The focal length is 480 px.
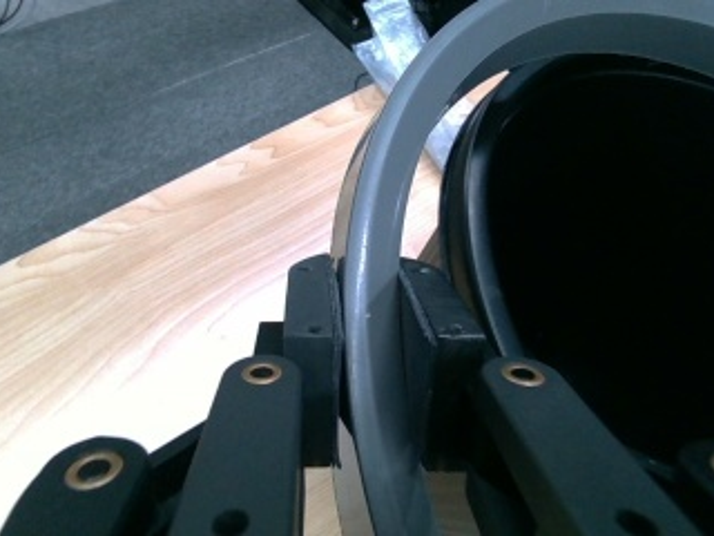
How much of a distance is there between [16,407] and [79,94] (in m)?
1.172

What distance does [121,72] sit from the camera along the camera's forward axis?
1.291 meters

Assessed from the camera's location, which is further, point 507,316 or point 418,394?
point 507,316

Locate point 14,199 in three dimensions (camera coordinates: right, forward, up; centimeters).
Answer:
(-79.4, 105.3, 15.8)

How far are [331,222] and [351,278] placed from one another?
0.374 meters

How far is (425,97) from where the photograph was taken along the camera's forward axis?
0.375ft

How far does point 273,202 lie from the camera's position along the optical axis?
0.456 metres

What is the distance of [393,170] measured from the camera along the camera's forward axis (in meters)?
0.101

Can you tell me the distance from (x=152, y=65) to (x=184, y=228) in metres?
1.140

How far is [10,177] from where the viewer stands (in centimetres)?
107.4

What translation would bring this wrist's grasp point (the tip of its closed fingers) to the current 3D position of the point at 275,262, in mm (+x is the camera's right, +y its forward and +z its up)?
(-74, 316, 11)

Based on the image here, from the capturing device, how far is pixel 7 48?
1235mm

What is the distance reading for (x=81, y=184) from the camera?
111.2 centimetres

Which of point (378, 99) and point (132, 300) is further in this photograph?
point (378, 99)

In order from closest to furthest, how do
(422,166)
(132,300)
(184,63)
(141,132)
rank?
(132,300) → (422,166) → (141,132) → (184,63)

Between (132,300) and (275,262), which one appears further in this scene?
(275,262)

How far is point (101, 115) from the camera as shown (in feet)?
3.982

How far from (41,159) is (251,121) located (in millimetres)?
537

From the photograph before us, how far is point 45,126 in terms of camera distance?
1.157 meters

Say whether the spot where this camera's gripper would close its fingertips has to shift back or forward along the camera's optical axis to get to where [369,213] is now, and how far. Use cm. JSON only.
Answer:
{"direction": "back", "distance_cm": 1.7}

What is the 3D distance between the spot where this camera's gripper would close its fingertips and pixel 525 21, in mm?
90

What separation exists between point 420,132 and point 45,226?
1.183 m

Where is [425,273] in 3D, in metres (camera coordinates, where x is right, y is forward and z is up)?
(0.013, 0.094, -0.001)

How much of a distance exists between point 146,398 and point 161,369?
0.95 inches

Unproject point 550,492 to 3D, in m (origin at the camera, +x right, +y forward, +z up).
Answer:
(0.020, 0.053, -0.024)

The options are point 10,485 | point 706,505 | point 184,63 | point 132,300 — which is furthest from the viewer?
point 184,63

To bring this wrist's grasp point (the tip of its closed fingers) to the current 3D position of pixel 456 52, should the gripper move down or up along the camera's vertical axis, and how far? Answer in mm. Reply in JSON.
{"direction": "up", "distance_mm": 60}
